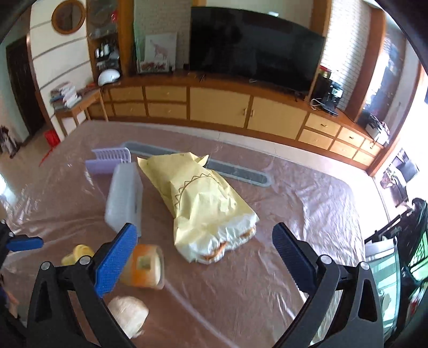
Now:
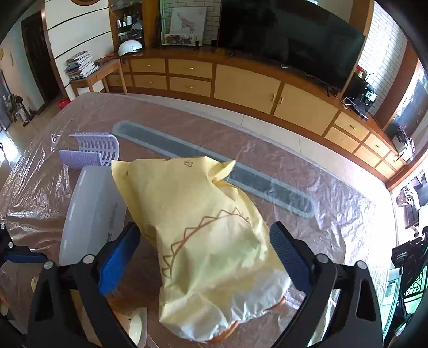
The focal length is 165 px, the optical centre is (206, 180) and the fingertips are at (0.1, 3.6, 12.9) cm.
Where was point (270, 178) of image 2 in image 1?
[234, 165]
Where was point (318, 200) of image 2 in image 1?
[272, 175]
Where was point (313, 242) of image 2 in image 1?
[273, 201]
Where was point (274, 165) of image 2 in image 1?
[236, 157]
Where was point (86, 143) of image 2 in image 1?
[103, 156]
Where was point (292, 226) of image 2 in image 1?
[253, 192]
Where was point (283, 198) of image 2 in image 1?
[245, 176]
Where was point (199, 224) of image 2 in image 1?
[191, 179]
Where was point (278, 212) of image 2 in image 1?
[242, 184]
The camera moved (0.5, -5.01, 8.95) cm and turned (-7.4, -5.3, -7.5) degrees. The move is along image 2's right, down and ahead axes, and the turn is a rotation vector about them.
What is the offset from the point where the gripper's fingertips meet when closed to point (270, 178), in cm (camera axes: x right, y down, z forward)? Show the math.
Same point in image 1: (234, 165)
Lens distortion: small
With the camera's turn undone = (234, 165) rotated by (7.4, 5.3, 7.5) degrees = (254, 148)
Parallax in y = 148 − 178 = -30 px
Pixels from centre = 148 − 180 = -32 px
Depth = (focal length × move down − pixels from centre × move ahead) / parallax = (165 × (-5.01) − (-32) × 8.95) / (-30) = (-826.65 − (-286.4)) / (-30) = -540.25 / (-30) = 18.0 cm
Right of the camera ≈ 7.4 cm
Down from the camera ≈ -0.3 cm
Offset = (right, down, depth) − fingertips = (7.4, -0.3, 18.0) − (0.1, 3.6, 12.9) = (7.3, -3.9, 5.1) cm
Between the fingers? no
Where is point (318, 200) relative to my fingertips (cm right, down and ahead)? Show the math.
Same point in image 1: (272, 175)
Lens distortion: too large to triangulate
Depth ≈ 16.7 cm
Right of the camera ≈ 13.6 cm
Down from the camera ≈ 2.4 cm
Offset = (right, down, depth) − fingertips = (13.6, 2.4, 16.7) − (0.1, 3.6, 12.9) = (13.5, -1.2, 3.8) cm
Between the fingers? no
